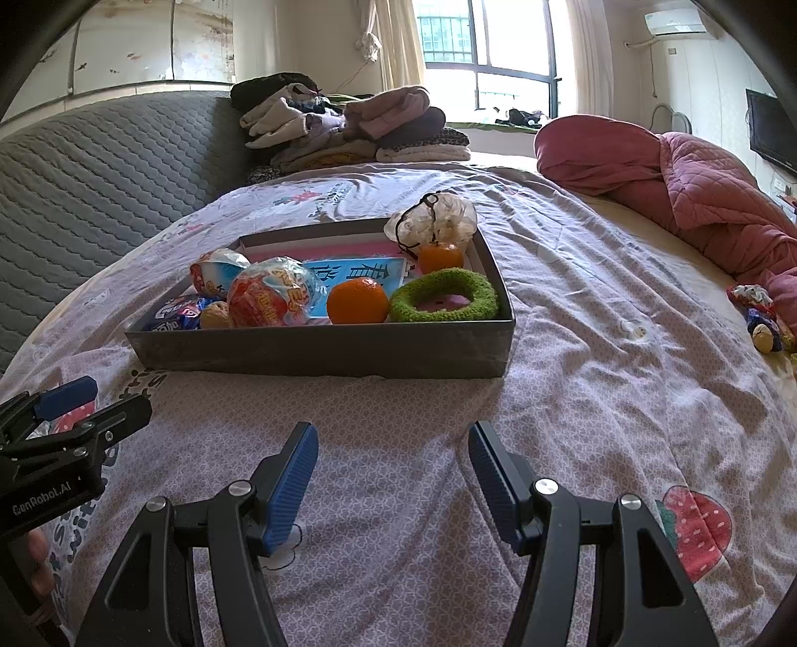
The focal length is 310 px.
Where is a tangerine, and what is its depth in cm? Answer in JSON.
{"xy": [358, 299], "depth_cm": 18.7}
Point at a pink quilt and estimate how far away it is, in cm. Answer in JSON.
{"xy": [585, 154], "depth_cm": 55.3}
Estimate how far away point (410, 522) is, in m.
0.108
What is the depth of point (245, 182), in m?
1.103
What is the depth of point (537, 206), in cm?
45.3
